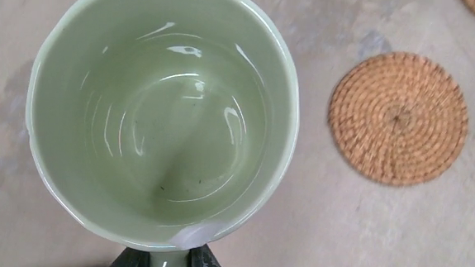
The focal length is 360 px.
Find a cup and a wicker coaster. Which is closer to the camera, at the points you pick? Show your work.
Cup: pixel (163, 116), depth ≈ 14.7 cm
Wicker coaster: pixel (398, 118), depth ≈ 27.9 cm
Comparison: 14.7 < 27.9
Closer to the camera: cup
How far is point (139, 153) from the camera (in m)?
0.15
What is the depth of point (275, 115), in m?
0.12
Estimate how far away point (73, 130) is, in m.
0.13
